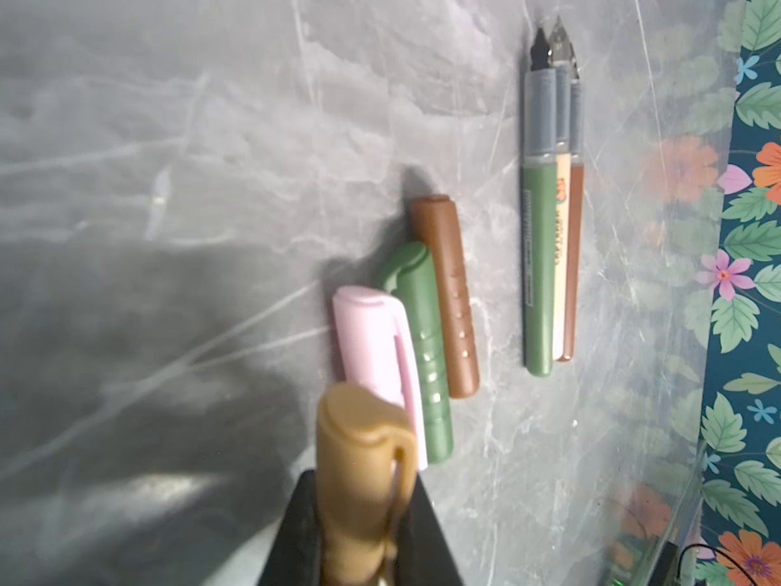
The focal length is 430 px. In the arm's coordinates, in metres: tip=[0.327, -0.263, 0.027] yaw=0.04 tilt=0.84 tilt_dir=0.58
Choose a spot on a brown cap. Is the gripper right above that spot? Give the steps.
Brown cap: pixel (445, 293)
Going straight down, the gripper lands at: (317, 471)
Offset right in the image ~ 0.033 m
Offset up in the image ~ 0.039 m
Image right, in the arm's axes = (cos(yaw), sin(yaw)) = (cos(0.04), sin(0.04)) = (0.999, 0.040)
Image up, in the arm's axes = (-sin(yaw), cos(yaw)) = (-0.040, 0.999)
Move = offset right * image right + offset up * image up = 0.033 * (0.999, 0.040) + 0.039 * (-0.040, 0.999) = (0.031, 0.040) m
New position = tip + move = (0.327, -0.263) + (0.031, 0.040) = (0.358, -0.223) m
Length of the move = sqrt(0.031**2 + 0.040**2) = 0.051 m
Lined up (within 0.02 m)? 0.051 >= 0.02, so no
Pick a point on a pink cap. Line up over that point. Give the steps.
Pink cap: pixel (373, 339)
Going straight down, the gripper lands at: (317, 471)
Offset right in the image ~ 0.005 m
Offset up in the image ~ 0.032 m
Image right, in the arm's axes = (cos(yaw), sin(yaw)) = (cos(0.04), sin(0.04)) = (0.999, 0.040)
Image up, in the arm's axes = (-sin(yaw), cos(yaw)) = (-0.040, 0.999)
Move = offset right * image right + offset up * image up = 0.005 * (0.999, 0.040) + 0.032 * (-0.040, 0.999) = (0.004, 0.032) m
New position = tip + move = (0.327, -0.263) + (0.004, 0.032) = (0.331, -0.231) m
Length of the move = sqrt(0.004**2 + 0.032**2) = 0.032 m
Already lined up (within 0.02 m)? 0.032 >= 0.02, so no
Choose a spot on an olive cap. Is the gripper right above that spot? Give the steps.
Olive cap: pixel (422, 339)
Going straight down, the gripper lands at: (317, 471)
Offset right in the image ~ 0.023 m
Offset up in the image ~ 0.029 m
Image right, in the arm's axes = (cos(yaw), sin(yaw)) = (cos(0.04), sin(0.04)) = (0.999, 0.040)
Image up, in the arm's axes = (-sin(yaw), cos(yaw)) = (-0.040, 0.999)
Move = offset right * image right + offset up * image up = 0.023 * (0.999, 0.040) + 0.029 * (-0.040, 0.999) = (0.022, 0.030) m
New position = tip + move = (0.327, -0.263) + (0.022, 0.030) = (0.349, -0.233) m
Length of the move = sqrt(0.022**2 + 0.030**2) = 0.037 m
Lined up (within 0.02 m)? 0.037 >= 0.02, so no
